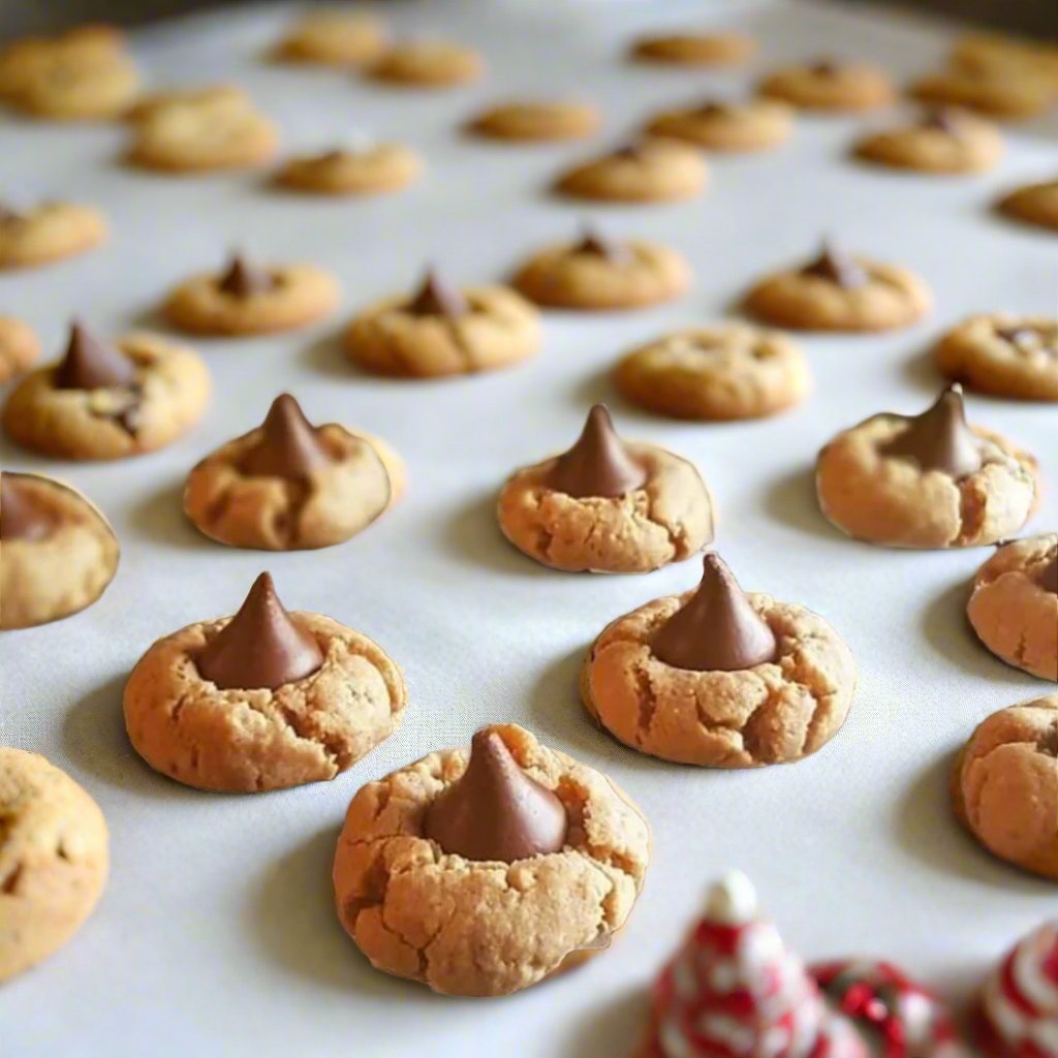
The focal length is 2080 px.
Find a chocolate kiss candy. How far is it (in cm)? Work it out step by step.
Position in the image: (496, 809)
Edge pixels: (441, 794), (565, 831)
Size in pixels = sqrt((565 - 441)**2 + (831 - 794)**2) = 129 px
True size ~ 2.1 cm
Depth = focal length * true size / size in pixels = 2080 * 2.1 / 129 = 33.9 cm
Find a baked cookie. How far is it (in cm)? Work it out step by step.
Position in the image: (488, 866)
Edge pixels: (336, 893), (649, 836)
Size in pixels = sqrt((649 - 336)**2 + (893 - 836)**2) = 318 px
True size ~ 5.1 cm
Depth = focal length * true size / size in pixels = 2080 * 5.1 / 318 = 33.4 cm
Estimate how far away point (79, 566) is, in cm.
41.4
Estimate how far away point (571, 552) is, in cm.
41.7
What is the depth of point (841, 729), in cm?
37.2
